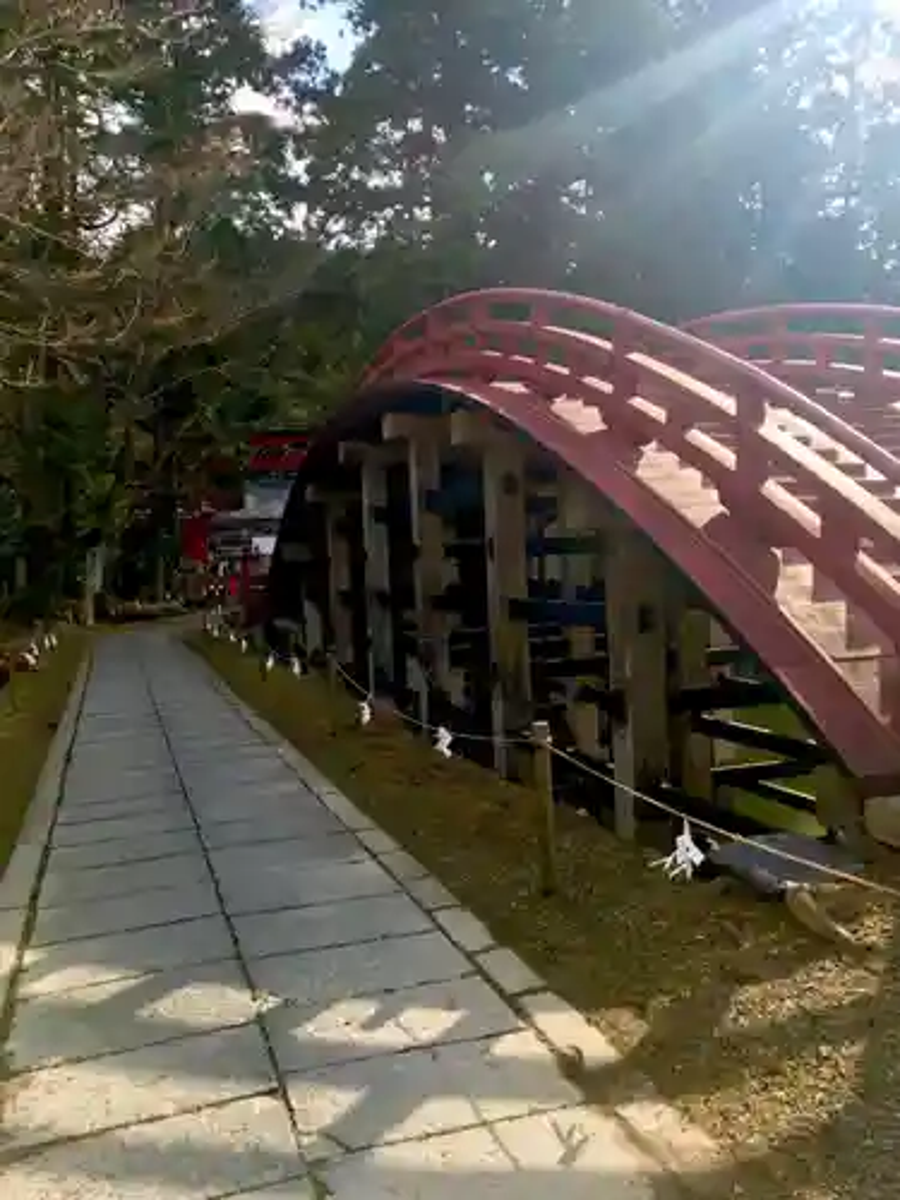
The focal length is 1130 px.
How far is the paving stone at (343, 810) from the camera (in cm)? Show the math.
Opposite edges: (321, 791), (366, 830)
True span ≈ 38.8 cm
Span in pixels = √((366 - 321)² + (830 - 791)²) = 60 px
Depth = focal length · true span / span in pixels = 1130 · 38.8 / 60 = 730.7 cm
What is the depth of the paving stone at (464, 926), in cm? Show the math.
Opposite edges: (443, 908), (485, 950)
True span ≈ 26.0 cm
Span in pixels = √((485 - 443)² + (950 - 908)²) = 59 px
Depth = focal length · true span / span in pixels = 1130 · 26.0 / 59 = 498.0 cm
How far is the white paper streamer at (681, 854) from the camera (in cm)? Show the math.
Opposite edges: (688, 821), (651, 869)
True span ≈ 26.1 cm
Span in pixels = √((688 - 651)² + (869 - 821)²) = 61 px
Depth = focal length · true span / span in pixels = 1130 · 26.1 / 61 = 483.5 cm
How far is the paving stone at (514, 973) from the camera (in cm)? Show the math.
Opposite edges: (474, 958), (545, 986)
True span ≈ 29.9 cm
Span in pixels = √((545 - 474)² + (986 - 958)²) = 76 px
Depth = focal length · true span / span in pixels = 1130 · 29.9 / 76 = 444.6 cm
